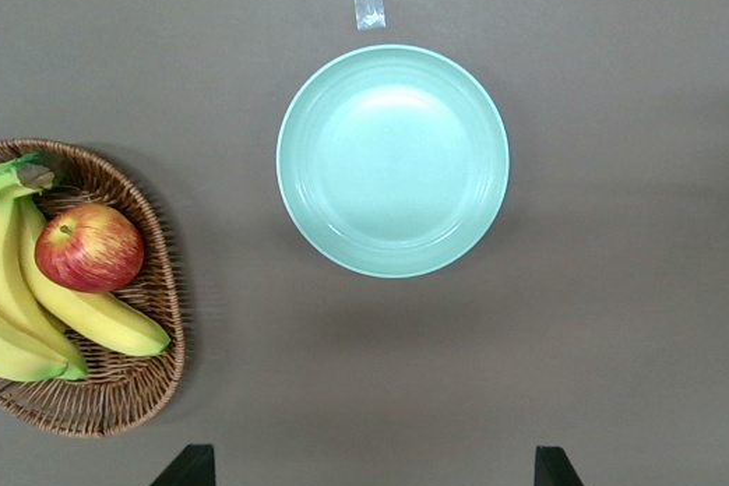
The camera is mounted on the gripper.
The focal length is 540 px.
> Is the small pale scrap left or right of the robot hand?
Left
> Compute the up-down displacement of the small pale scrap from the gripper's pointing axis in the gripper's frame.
Up: 242 millimetres
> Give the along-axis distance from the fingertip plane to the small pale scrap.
310 millimetres
